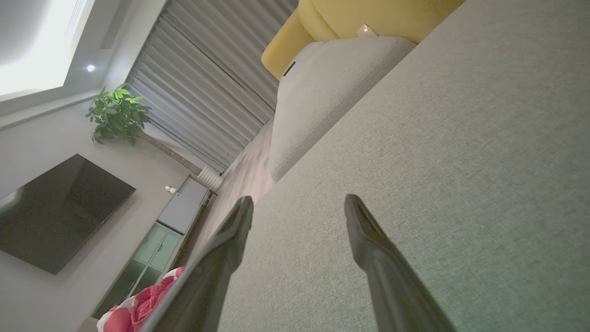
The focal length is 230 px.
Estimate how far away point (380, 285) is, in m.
0.070
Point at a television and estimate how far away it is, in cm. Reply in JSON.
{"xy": [56, 211], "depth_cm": 200.8}
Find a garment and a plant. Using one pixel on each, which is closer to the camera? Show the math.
Garment: pixel (138, 306), depth ≈ 44.0 cm
Plant: pixel (118, 113), depth ≈ 292.3 cm
Comparison: 44.0 < 292.3
Closer: garment
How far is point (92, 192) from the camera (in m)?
2.375
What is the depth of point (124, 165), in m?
3.014
